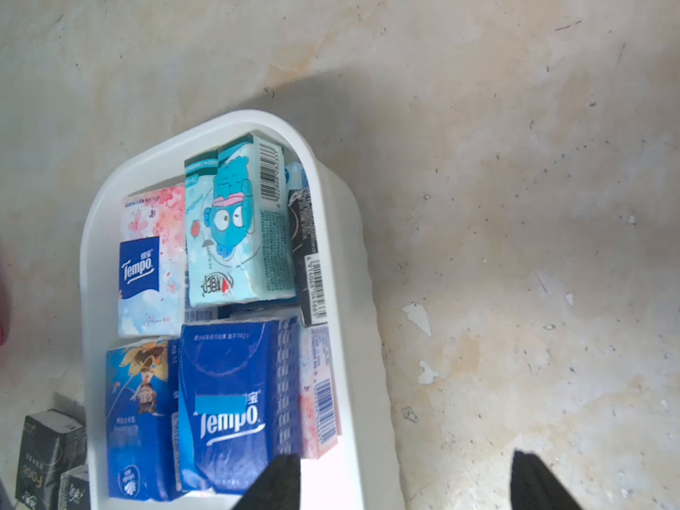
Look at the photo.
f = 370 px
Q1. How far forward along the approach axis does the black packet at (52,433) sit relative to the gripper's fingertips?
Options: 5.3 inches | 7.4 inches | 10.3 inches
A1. 5.3 inches

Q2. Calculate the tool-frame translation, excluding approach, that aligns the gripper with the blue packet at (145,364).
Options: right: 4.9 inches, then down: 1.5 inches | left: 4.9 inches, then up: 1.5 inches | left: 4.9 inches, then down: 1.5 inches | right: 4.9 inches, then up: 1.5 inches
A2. left: 4.9 inches, then down: 1.5 inches

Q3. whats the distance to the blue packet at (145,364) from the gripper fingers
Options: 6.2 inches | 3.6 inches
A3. 6.2 inches

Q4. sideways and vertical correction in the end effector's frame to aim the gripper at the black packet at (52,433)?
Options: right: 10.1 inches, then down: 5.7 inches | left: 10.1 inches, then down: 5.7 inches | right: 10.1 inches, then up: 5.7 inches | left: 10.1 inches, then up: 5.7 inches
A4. left: 10.1 inches, then down: 5.7 inches

